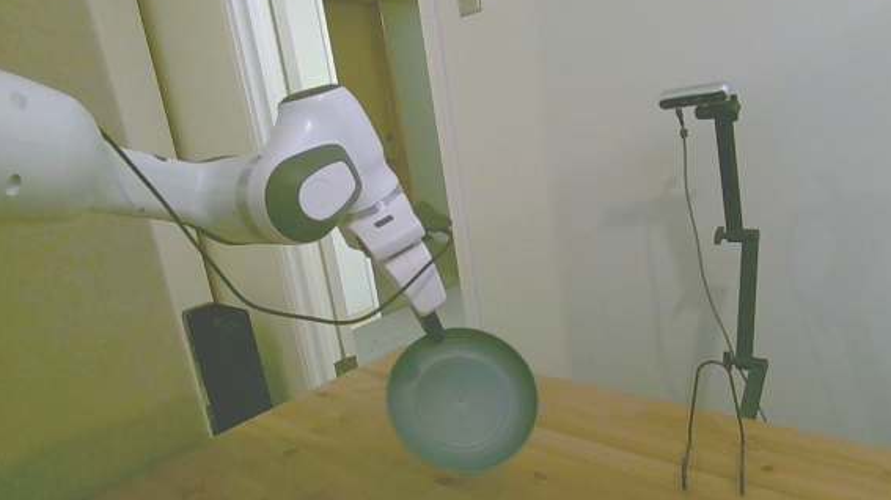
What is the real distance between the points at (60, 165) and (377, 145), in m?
0.307
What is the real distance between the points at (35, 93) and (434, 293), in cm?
38.7
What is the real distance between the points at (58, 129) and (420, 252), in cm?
33.6
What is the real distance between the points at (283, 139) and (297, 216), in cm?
8.2
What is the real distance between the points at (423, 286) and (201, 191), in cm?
24.8
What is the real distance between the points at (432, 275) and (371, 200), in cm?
10.6
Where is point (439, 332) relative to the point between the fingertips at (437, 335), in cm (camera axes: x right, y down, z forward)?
0.3, -0.5, -1.1
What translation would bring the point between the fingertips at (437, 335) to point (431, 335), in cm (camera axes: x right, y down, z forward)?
-0.7, -0.1, -1.5
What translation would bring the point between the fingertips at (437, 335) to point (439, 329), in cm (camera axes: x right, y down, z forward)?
0.3, -1.0, -1.4
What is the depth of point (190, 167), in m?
0.625
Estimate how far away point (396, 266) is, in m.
0.659
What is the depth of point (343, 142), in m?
0.631
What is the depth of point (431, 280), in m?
0.673
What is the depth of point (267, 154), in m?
0.596
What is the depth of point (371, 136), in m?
0.660
